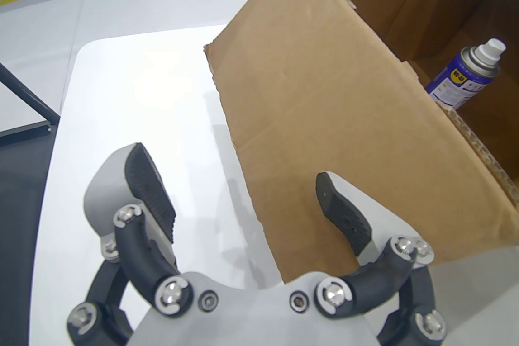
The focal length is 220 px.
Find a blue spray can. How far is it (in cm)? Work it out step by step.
Position in the image: (467, 75)
Opposite edges: (454, 56), (484, 87)
Size in pixels = sqrt((484 - 454)^2 + (87 - 56)^2) = 43 px
Actual size ≈ 4.3 cm
Distance from the camera = focal length * actual size / size in pixels = 220 * 4.3 / 43 = 22.0 cm
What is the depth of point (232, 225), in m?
0.220
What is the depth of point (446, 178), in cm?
9.3
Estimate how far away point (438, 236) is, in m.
0.096
